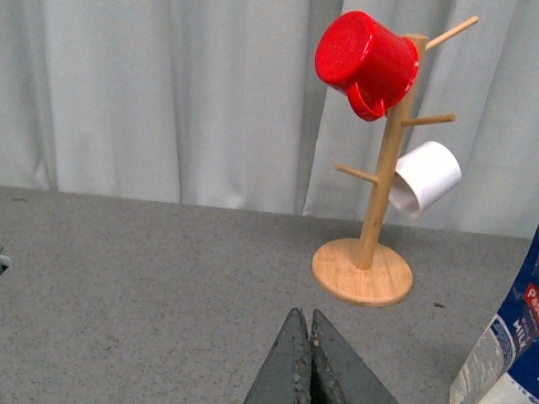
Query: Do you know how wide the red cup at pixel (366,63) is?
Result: 93 mm
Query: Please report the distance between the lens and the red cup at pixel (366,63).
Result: 374 mm, roughly.
